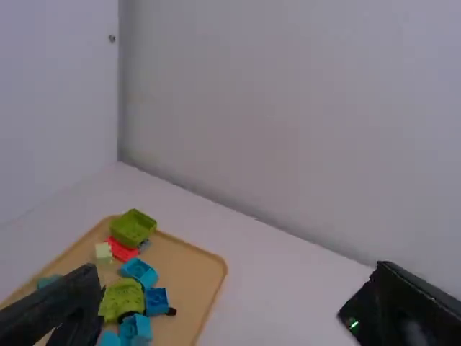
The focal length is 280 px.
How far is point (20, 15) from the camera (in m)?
0.409
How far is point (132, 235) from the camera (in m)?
0.503
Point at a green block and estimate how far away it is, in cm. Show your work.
Location: (133, 227)
Endpoints: (118, 240), (145, 214)
Apparent size = √((145 - 118)² + (240 - 214)²) = 37 px
Physical size ≈ 6.6 cm
Distance from the camera = focal length · physical size / apparent size = 280 · 6.6 / 37 = 49.9 cm
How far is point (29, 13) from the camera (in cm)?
41.8
